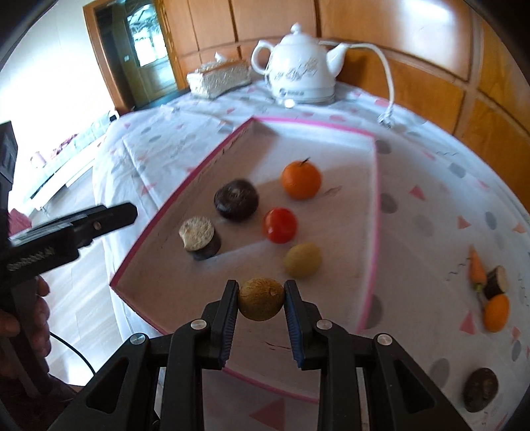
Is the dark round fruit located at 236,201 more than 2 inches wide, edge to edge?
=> No.
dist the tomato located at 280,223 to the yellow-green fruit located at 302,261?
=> 1.4 inches.
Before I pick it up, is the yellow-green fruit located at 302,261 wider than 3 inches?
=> No.
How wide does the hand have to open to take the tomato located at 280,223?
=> 1.1 inches.
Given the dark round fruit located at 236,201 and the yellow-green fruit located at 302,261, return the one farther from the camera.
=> The dark round fruit.
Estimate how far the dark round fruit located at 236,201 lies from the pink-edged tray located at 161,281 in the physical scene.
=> 4.0 inches.
